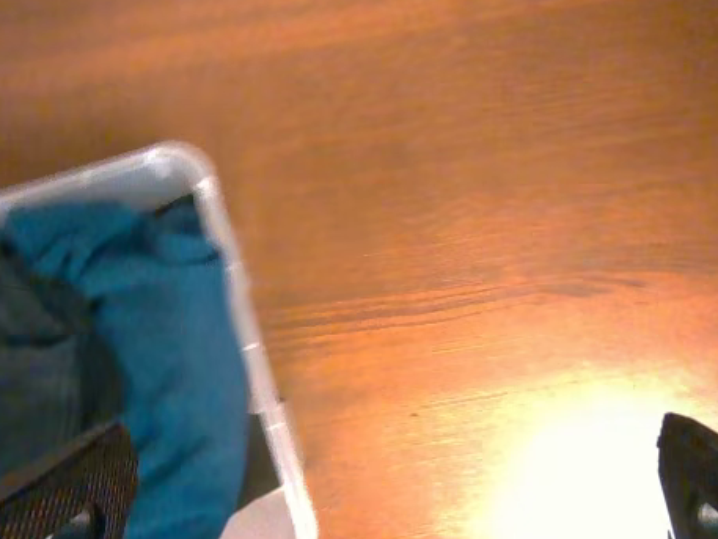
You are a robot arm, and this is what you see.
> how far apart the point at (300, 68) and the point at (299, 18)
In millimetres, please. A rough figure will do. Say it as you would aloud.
fifty-one millimetres
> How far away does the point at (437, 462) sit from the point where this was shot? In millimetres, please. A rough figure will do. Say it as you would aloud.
four hundred thirty-eight millimetres
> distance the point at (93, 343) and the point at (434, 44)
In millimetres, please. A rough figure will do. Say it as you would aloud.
three hundred eighty-six millimetres
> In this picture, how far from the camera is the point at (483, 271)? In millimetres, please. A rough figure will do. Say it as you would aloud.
four hundred fifty-seven millimetres
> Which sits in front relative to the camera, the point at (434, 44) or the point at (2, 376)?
the point at (2, 376)
